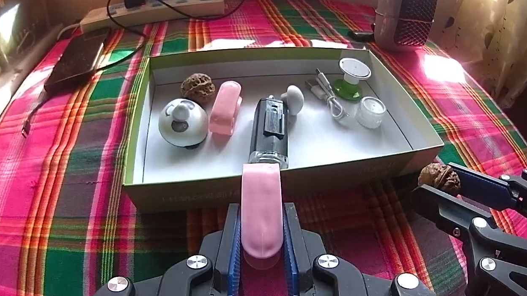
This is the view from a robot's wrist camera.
Relative to the shallow box located at (331, 154), the pink plastic bar located at (261, 181) is, in the camera's directions, 5.9 cm left, 0.9 cm down and 9.2 cm back.
Judged by distance to the camera, the pink clip located at (228, 100) versus the pink plastic bar located at (261, 181) is farther.
To reach the shallow box located at (331, 154), the pink clip located at (228, 100) would have to move horizontally in the image, toward the right.
In this shot, the vertical image direction of the pink clip located at (228, 100) with respect to the shallow box located at (331, 154) is up.
